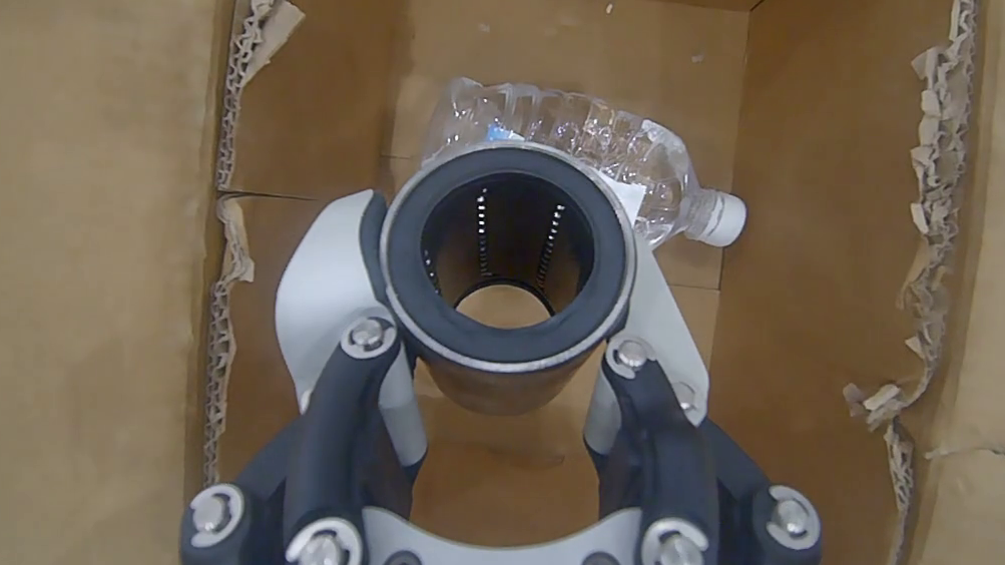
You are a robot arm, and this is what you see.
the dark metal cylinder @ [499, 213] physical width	5.3 cm
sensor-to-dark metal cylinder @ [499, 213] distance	12.2 cm
